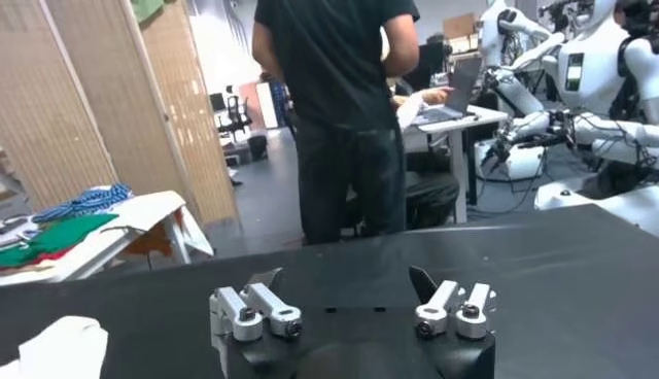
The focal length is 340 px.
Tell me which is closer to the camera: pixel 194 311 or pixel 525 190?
pixel 194 311

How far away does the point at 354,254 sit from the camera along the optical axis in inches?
24.34

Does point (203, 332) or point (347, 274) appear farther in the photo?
point (347, 274)

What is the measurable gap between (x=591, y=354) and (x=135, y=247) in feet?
4.809

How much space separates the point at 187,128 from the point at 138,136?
0.368m

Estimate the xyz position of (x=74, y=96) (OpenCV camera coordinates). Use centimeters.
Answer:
(-161.5, -61.8, 210.7)

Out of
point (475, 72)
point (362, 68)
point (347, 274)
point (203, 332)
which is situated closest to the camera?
point (203, 332)

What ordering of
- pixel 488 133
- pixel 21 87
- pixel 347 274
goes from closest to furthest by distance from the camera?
pixel 347 274 < pixel 21 87 < pixel 488 133

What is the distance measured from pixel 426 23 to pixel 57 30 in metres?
5.115

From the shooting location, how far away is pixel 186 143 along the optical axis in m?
2.477

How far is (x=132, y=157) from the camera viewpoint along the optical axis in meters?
2.241

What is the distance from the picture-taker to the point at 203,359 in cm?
45.3

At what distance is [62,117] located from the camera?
2109 millimetres

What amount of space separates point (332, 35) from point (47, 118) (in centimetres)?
208.3

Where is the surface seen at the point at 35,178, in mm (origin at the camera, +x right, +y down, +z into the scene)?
(-1879, -102, 2129)

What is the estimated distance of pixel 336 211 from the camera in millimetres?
1211

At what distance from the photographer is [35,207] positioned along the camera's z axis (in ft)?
7.072

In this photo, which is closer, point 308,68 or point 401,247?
point 401,247

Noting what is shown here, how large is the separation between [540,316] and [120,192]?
4.540 feet

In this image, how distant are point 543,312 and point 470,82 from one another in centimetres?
129.8

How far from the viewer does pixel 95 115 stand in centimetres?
216.7

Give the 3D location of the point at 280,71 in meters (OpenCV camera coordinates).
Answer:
(-0.168, -0.405, 1.114)

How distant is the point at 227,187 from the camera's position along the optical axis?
9.075 ft
